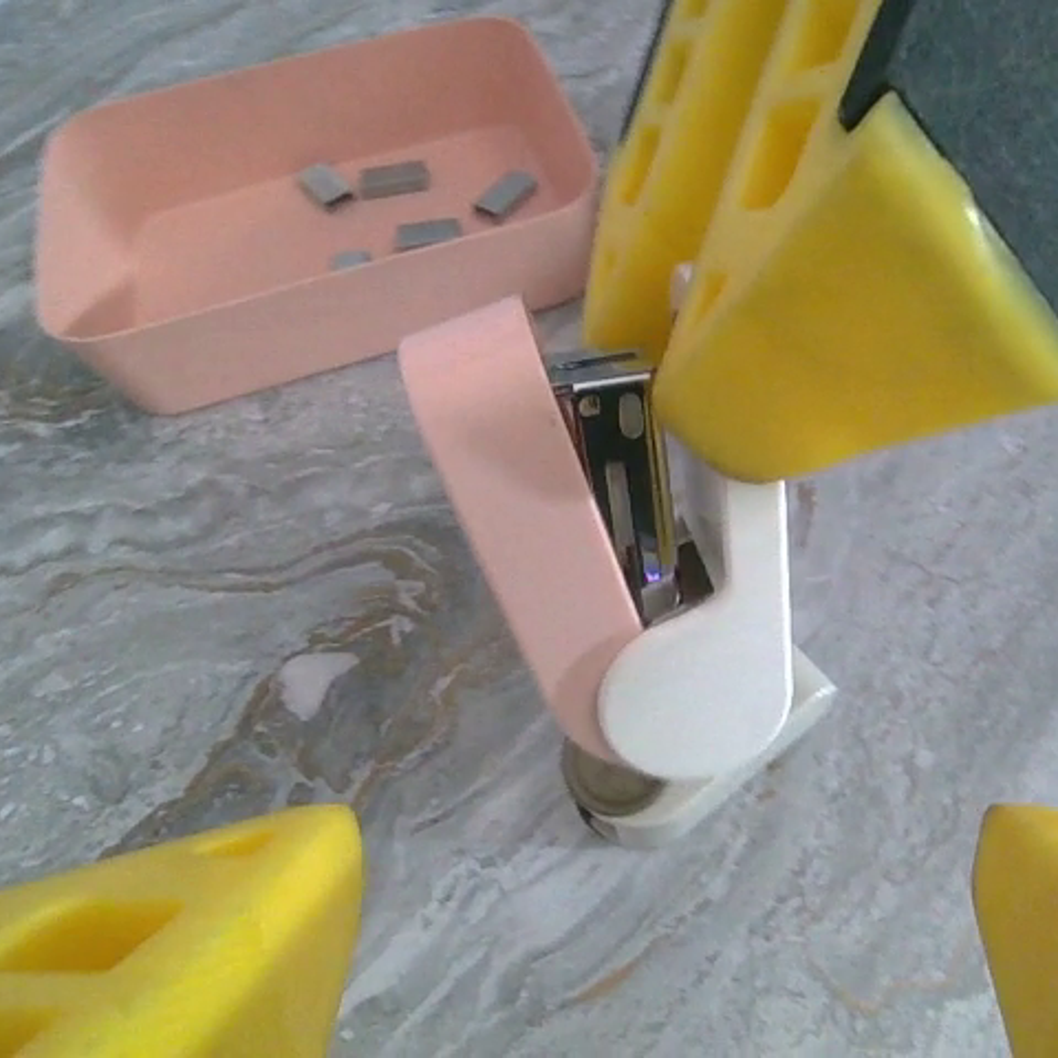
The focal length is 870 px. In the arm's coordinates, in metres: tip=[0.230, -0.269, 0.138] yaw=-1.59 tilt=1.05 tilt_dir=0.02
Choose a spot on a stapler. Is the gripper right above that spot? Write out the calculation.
Stapler: at (677, 640)
Spot straight below the gripper: (702, 993)
Offset right in the image ≈ 0.002 m
Offset up in the image ≈ 0.025 m
Image right, in the arm's axes = (cos(yaw), sin(yaw)) = (cos(-1.59), sin(-1.59)) = (-0.019, -1.000)
Image up, in the arm's axes = (-sin(yaw), cos(yaw)) = (1.000, -0.019)
Move = offset right × image right + offset up × image up = 0.002 × (-0.019, -1.000) + 0.025 × (1.000, -0.019) = (0.025, -0.002) m
Target = tip + move = (0.230, -0.269) + (0.025, -0.002) = (0.255, -0.271) m
Distance to move = √(0.025² + (-0.002)²) = 0.025 m
Lined up (within 0.02 m)? 0.025 ≥ 0.02, so no
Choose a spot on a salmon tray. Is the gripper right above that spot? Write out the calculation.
Salmon tray: at (272, 355)
Spot straight below the gripper: (702, 993)
Offset right in the image ≈ -0.137 m
Offset up in the image ≈ 0.183 m
Image right, in the arm's axes = (cos(yaw), sin(yaw)) = (cos(-1.59), sin(-1.59)) = (-0.019, -1.000)
Image up, in the arm's axes = (-sin(yaw), cos(yaw)) = (1.000, -0.019)
Move = offset right × image right + offset up × image up = -0.137 × (-0.019, -1.000) + 0.183 × (1.000, -0.019) = (0.186, 0.134) m
Target = tip + move = (0.230, -0.269) + (0.186, 0.134) = (0.416, -0.135) m
Distance to move = √(0.186² + 0.134²) = 0.229 m
Lined up (within 0.02 m)? 0.229 ≥ 0.02, so no
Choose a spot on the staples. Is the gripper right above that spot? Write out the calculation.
Staples: at (395, 181)
Spot straight below the gripper: (702, 993)
Offset right in the image ≈ -0.116 m
Offset up in the image ≈ 0.288 m
Image right, in the arm's axes = (cos(yaw), sin(yaw)) = (cos(-1.59), sin(-1.59)) = (-0.019, -1.000)
Image up, in the arm's axes = (-sin(yaw), cos(yaw)) = (1.000, -0.019)
Move = offset right × image right + offset up × image up = -0.116 × (-0.019, -1.000) + 0.288 × (1.000, -0.019) = (0.290, 0.111) m
Target = tip + move = (0.230, -0.269) + (0.290, 0.111) = (0.520, -0.158) m
Distance to move = √(0.290² + 0.111²) = 0.311 m
Lined up (within 0.02 m)? 0.311 ≥ 0.02, so no
